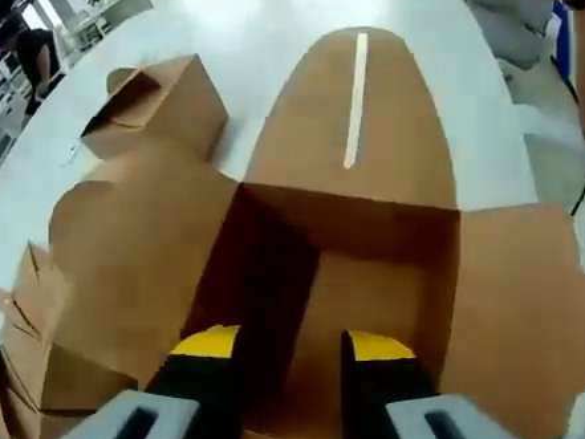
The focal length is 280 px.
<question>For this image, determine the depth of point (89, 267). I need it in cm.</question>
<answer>I'd say 9.0cm.</answer>
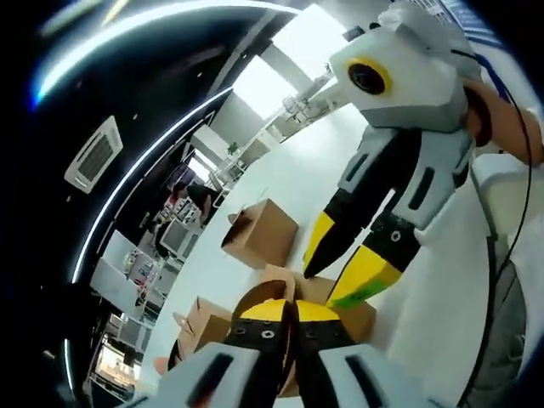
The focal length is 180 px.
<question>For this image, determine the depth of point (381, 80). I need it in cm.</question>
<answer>I'd say 6.3cm.</answer>
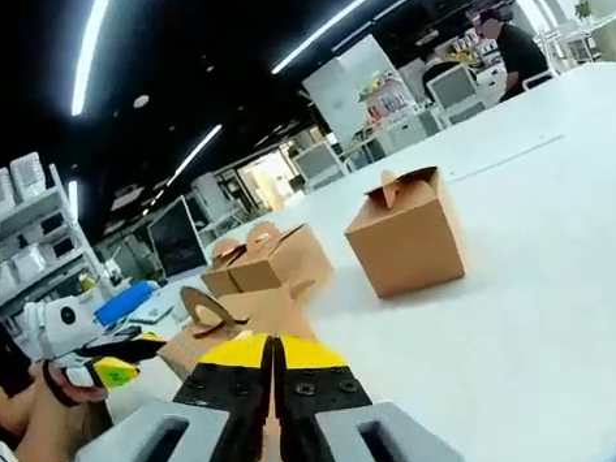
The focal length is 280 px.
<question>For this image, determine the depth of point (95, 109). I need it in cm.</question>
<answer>I'd say 215.4cm.</answer>
